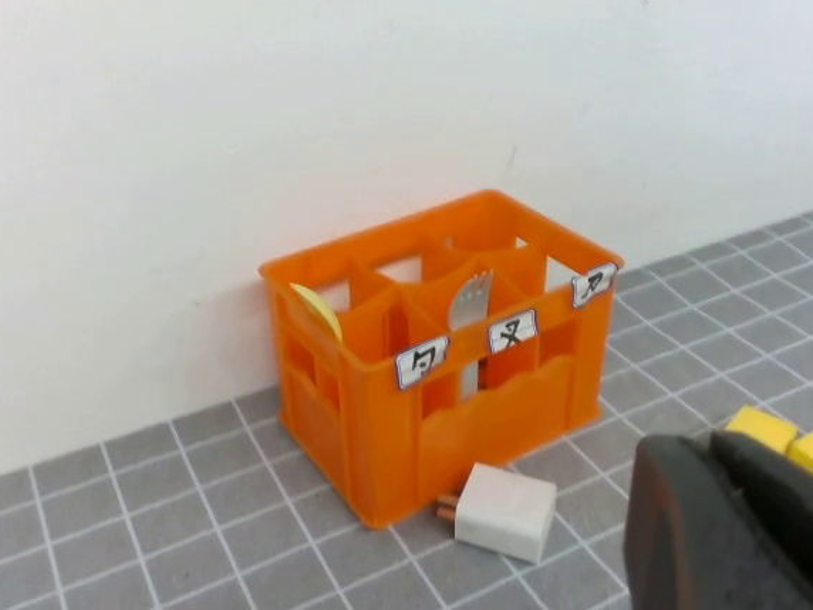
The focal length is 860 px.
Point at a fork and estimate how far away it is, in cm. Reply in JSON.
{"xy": [469, 305], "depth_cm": 56.2}
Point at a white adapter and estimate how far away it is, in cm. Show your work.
Location: (503, 509)
Edges: (449, 496), (549, 525)
Size in the image = √((549 - 449)² + (525 - 496)²) = 104 px
Real size ≈ 6.3 cm
Distance = focal length × real size / size in the image = 860 × 6.3 / 104 = 52.1 cm
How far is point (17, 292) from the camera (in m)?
0.547
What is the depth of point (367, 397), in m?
0.482
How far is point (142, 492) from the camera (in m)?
0.584
